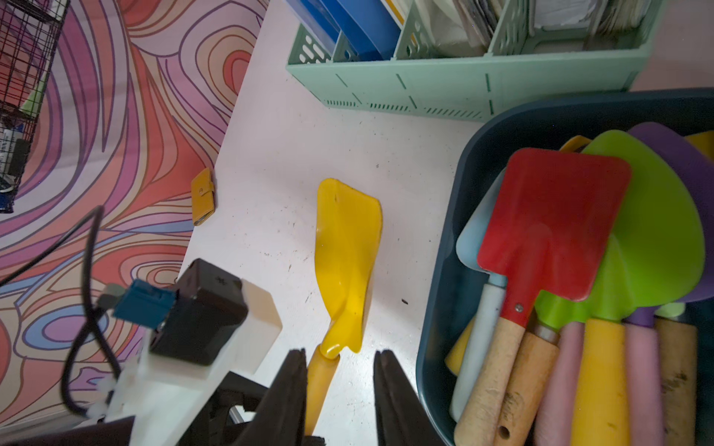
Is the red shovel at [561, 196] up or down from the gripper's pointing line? up
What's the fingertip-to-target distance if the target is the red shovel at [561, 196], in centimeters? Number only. 18.1
